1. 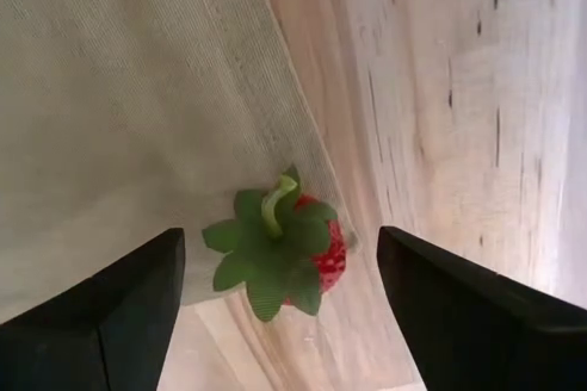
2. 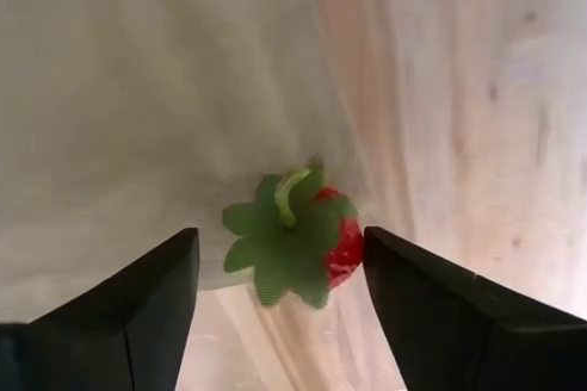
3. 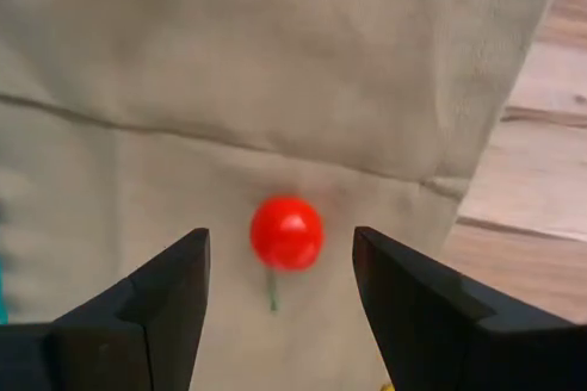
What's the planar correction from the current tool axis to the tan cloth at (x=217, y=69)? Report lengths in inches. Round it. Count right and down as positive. [-1, -2]
